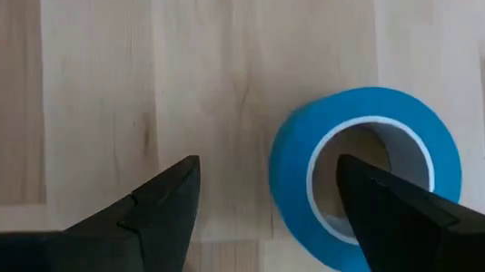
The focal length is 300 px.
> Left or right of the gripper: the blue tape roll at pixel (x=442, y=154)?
right
